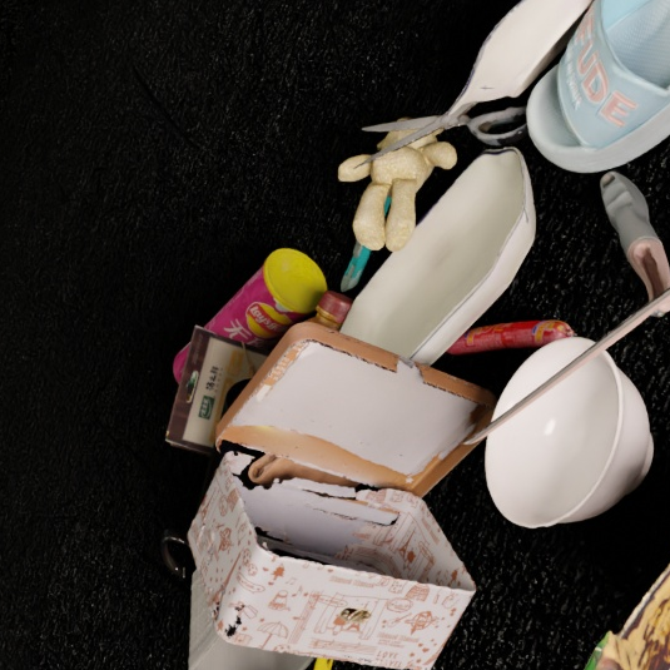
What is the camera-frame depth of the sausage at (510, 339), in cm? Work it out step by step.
Edges: (453, 342), (573, 331)
Physical size parallel to the image plane ≈ 8.8 cm
Size in pixels = √((573 - 453)² + (342 - 331)²) = 121 px
Focal length ≈ 1150 px
Distance = focal length × physical size / size in pixels = 1150 × 8.8 / 121 = 83.6 cm
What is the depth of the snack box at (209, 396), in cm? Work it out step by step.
Edges: (230, 339), (184, 449)
Physical size parallel to the image plane ≈ 11.5 cm
Size in pixels = √((230 - 184)² + (449 - 339)²) = 119 px
Distance = focal length × physical size / size in pixels = 1150 × 11.5 / 119 = 111.1 cm
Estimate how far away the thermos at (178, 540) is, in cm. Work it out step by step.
Edges: (234, 382), (176, 578)
Physical size parallel to the image plane ≈ 18.4 cm
Size in pixels = √((234 - 176)² + (578 - 382)²) = 204 px
Distance = focal length × physical size / size in pixels = 1150 × 18.4 / 204 = 103.7 cm
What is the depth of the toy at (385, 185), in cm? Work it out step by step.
Edges: (396, 130), (396, 251)
Physical size parallel to the image plane ≈ 10.2 cm
Size in pixels = 251 - 130 = 121 px
Distance = focal length × physical size / size in pixels = 1150 × 10.2 / 121 = 96.9 cm
